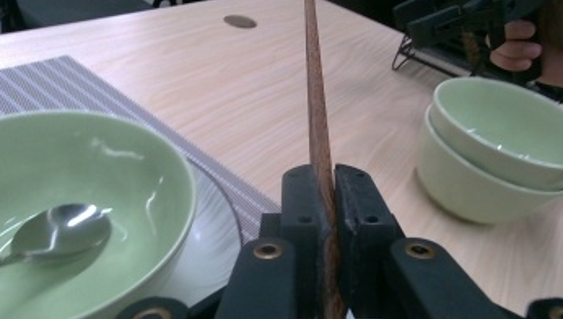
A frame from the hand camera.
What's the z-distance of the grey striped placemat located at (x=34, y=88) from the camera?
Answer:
12.6 inches.
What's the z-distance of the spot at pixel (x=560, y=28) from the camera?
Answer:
12.2 inches.
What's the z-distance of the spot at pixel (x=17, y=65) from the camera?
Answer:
13.5 inches.
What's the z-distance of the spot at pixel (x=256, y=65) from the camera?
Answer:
17.1 inches.
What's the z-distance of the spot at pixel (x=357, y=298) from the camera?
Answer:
2.9 inches.
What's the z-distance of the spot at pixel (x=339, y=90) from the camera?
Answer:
16.8 inches.
